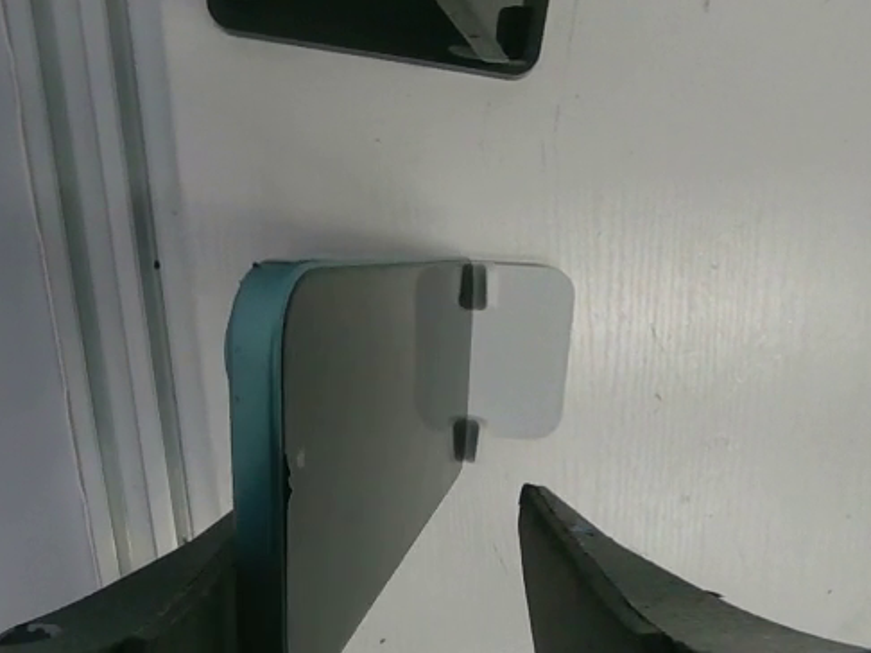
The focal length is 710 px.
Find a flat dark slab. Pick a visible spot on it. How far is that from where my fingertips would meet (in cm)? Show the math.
Where the fingertips would meet: pixel (405, 501), depth ≈ 14.9 cm
Flat dark slab: pixel (375, 22), depth ≈ 23.7 cm
Ahead = object depth − fingertip depth = 23.7 − 14.9 = 8.8 cm
Right of the fingertips ≈ -1.1 cm
Down from the fingertips ≈ -15.2 cm
Total distance = √(ahead² + right² + down²) = √(8.8² + (-1.1)² + (-15.2)²) = 17.6 cm
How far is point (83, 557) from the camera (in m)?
0.313
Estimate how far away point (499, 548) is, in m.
0.296
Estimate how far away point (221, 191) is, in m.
0.258
